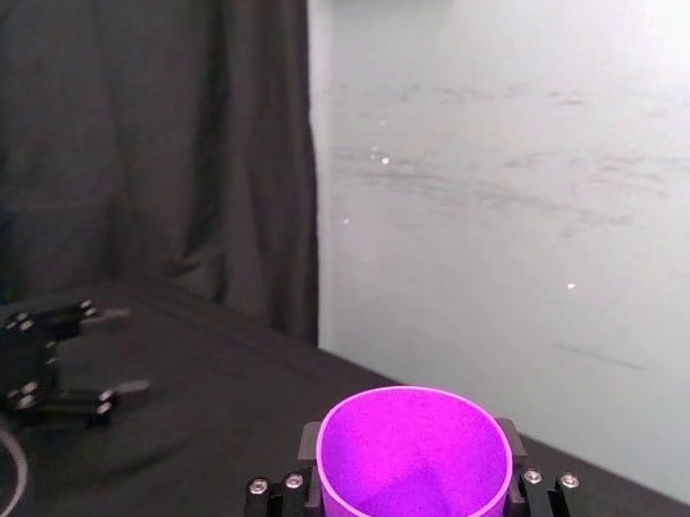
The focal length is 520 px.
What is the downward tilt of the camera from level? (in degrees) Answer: 17°
